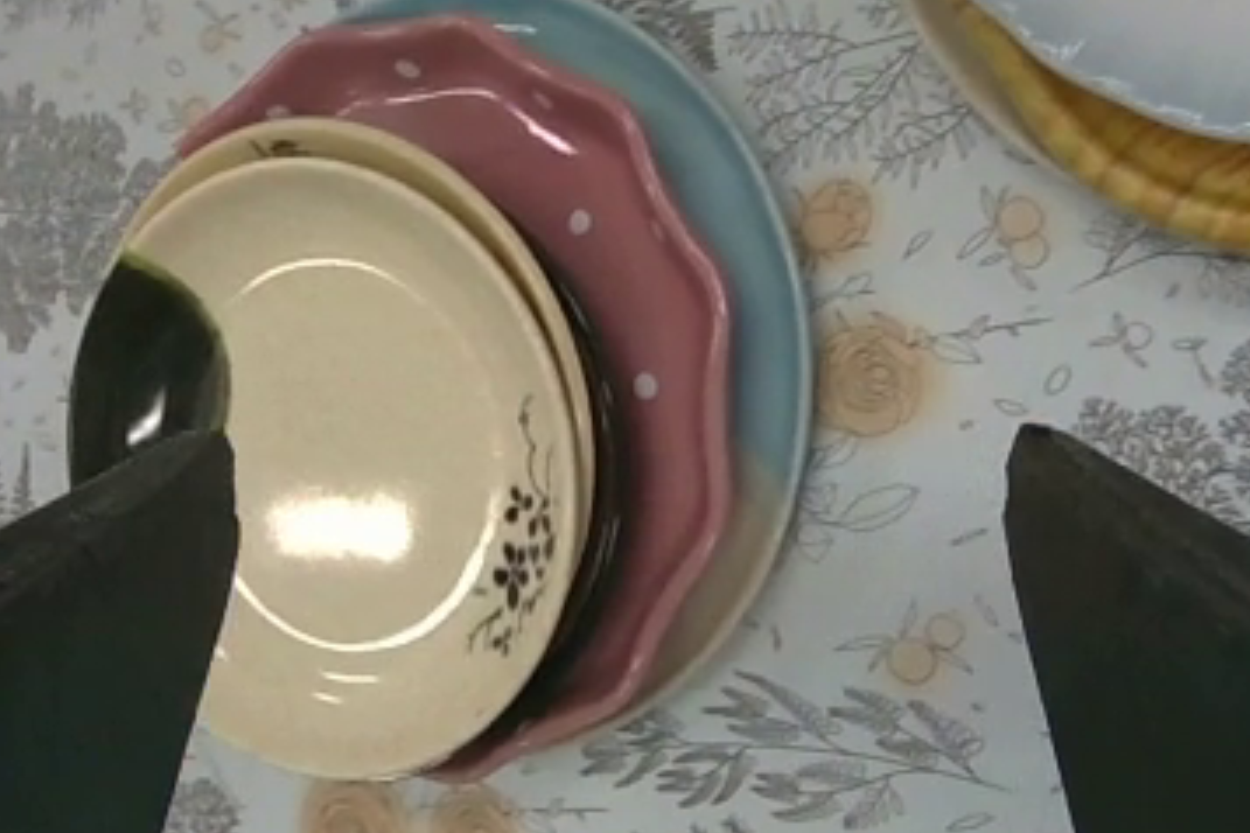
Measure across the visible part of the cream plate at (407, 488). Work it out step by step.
True span ≈ 14.4 cm
Edge pixels: (324, 163), (419, 768)
Span in pixels = √((419 - 324)² + (768 - 163)²) = 612 px
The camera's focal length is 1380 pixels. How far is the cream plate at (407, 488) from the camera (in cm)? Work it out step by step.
Depth = focal length · true span / span in pixels = 1380 · 14.4 / 612 = 32.5 cm
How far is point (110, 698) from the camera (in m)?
0.11
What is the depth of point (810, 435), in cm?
33.5
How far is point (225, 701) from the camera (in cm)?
34.8
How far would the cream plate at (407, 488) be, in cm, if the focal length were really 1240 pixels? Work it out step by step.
Depth = focal length · true span / span in pixels = 1240 · 14.4 / 612 = 29.2 cm
